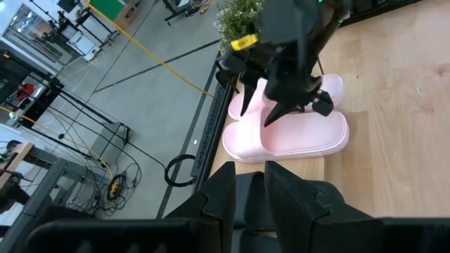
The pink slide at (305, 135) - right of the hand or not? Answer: Yes
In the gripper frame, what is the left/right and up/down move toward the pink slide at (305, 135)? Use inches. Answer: Right 5.0 in / down 3.6 in
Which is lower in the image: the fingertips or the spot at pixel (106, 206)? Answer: The spot at pixel (106, 206)
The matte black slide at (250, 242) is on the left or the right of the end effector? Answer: Right
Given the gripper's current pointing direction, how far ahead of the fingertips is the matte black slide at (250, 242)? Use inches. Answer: 6.4 in
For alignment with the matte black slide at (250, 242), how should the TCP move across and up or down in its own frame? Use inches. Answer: Right 1.0 in / down 8.6 in
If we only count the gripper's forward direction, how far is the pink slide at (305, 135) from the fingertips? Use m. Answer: 0.273 m
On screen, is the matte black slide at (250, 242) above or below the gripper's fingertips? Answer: Below
